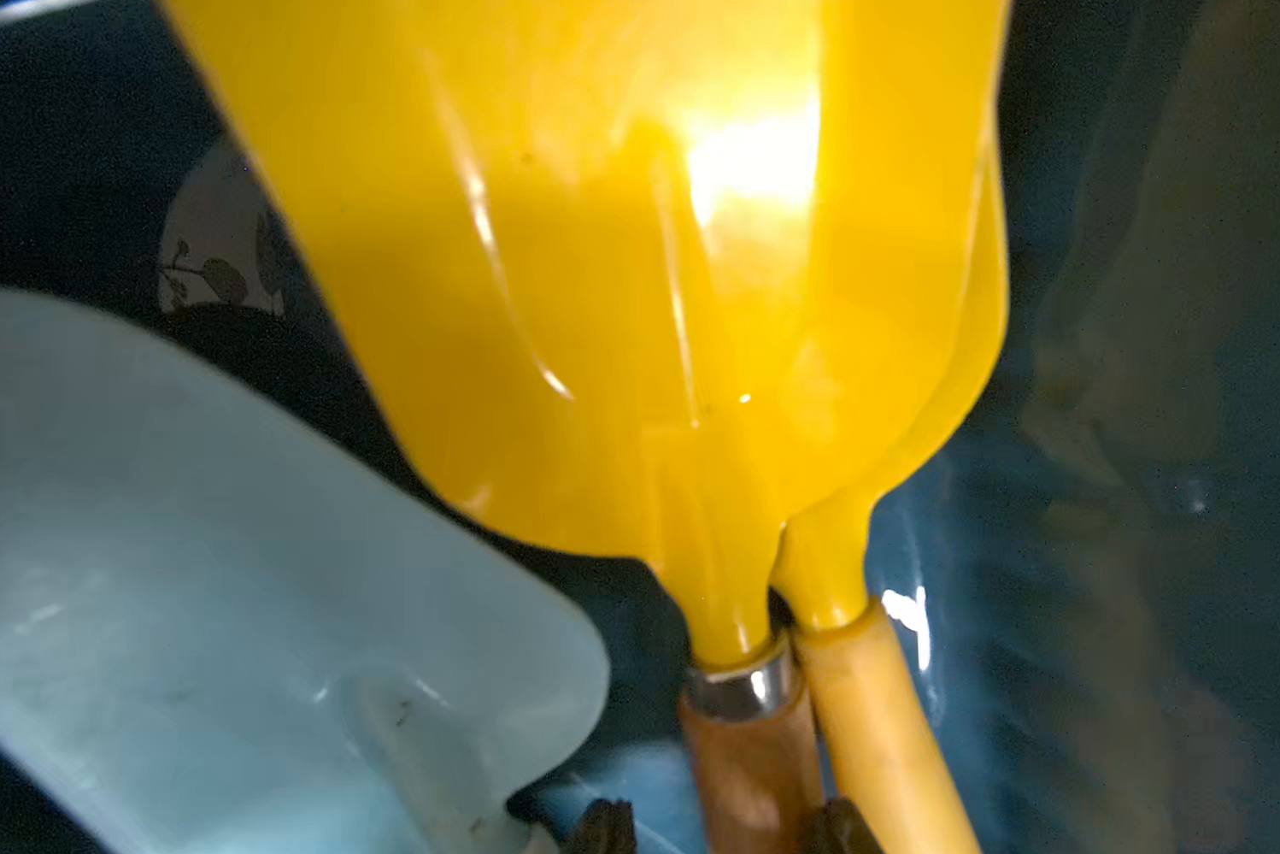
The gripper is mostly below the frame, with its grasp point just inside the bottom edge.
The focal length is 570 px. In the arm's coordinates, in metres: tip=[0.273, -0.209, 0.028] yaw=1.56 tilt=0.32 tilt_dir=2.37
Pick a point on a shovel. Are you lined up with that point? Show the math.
Shovel: at (282, 682)
Where the gripper would land: (722, 827)
Error right in the image ≈ -0.062 m
Error up in the image ≈ 0.029 m
Image right, in the arm's axes = (cos(yaw), sin(yaw)) = (cos(1.56), sin(1.56)) = (0.011, 1.000)
Image up, in the arm's axes = (-sin(yaw), cos(yaw)) = (-1.000, 0.011)
Move = error right × image right + error up × image up = -0.062 × (0.011, 1.000) + 0.029 × (-1.000, 0.011) = (-0.030, -0.062) m
Goal = tip + move = (0.273, -0.209) + (-0.030, -0.062) = (0.243, -0.271) m
Length of the move = √((-0.030)² + (-0.062)²) = 0.069 m
Lined up (within 0.02 m)? 0.069 ≥ 0.02, so no
